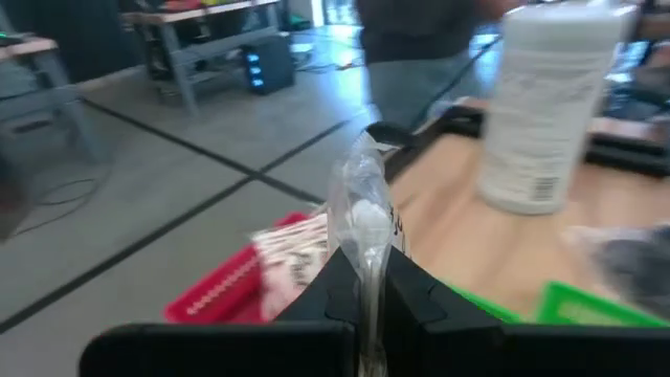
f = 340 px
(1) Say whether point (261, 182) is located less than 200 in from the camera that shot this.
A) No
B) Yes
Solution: B
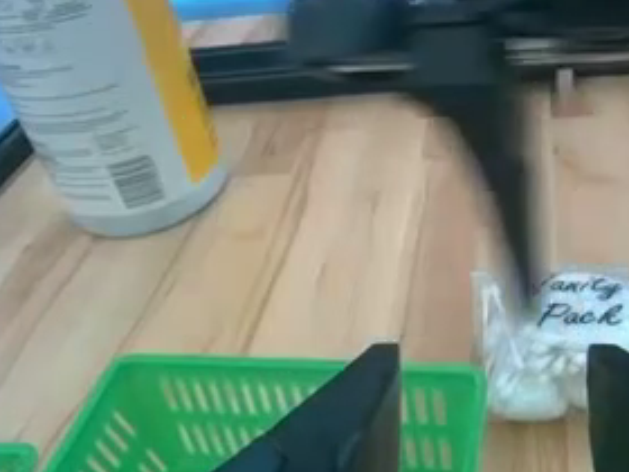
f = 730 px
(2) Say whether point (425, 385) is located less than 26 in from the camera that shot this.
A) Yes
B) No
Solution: A
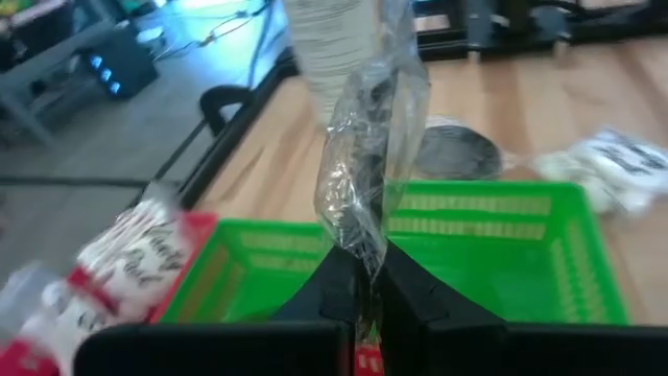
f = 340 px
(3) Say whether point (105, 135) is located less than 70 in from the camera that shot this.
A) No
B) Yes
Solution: A
